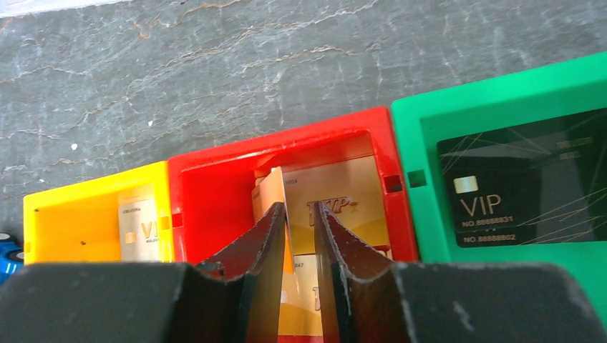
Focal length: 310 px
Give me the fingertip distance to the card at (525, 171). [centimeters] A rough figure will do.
It's 13 centimeters.
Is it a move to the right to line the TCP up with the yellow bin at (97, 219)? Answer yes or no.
no
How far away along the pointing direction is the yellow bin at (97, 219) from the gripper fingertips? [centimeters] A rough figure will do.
Something like 4 centimeters.
